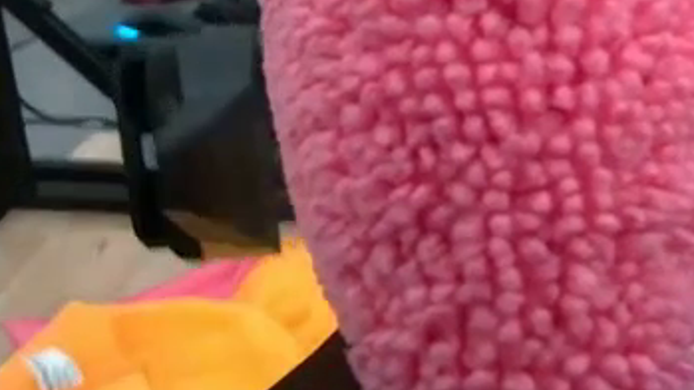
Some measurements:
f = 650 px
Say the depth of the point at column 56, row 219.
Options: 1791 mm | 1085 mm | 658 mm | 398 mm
658 mm
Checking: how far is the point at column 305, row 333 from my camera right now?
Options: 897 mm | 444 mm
444 mm
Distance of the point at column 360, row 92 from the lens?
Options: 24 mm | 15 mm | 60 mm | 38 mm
60 mm
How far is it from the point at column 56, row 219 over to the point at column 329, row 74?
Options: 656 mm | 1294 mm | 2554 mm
656 mm
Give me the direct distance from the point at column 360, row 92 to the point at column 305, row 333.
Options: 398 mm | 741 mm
398 mm
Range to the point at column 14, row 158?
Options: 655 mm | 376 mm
655 mm
